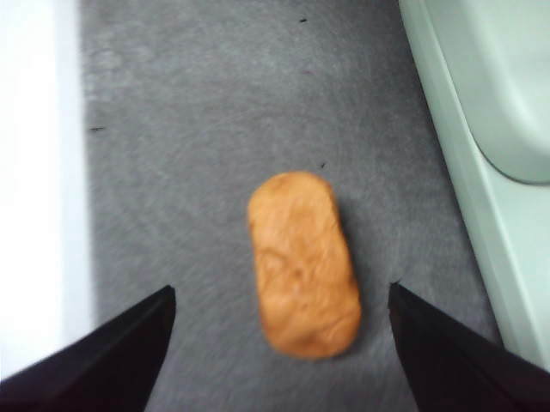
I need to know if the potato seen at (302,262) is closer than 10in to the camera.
yes
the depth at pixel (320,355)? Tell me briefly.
The depth is 7.4in.
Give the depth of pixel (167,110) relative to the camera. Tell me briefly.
9.9in.
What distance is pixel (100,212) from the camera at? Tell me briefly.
The camera is 9.1in from pixel (100,212).
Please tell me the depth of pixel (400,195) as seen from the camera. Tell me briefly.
9.5in, roughly.
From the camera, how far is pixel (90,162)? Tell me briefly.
9.4in or so.
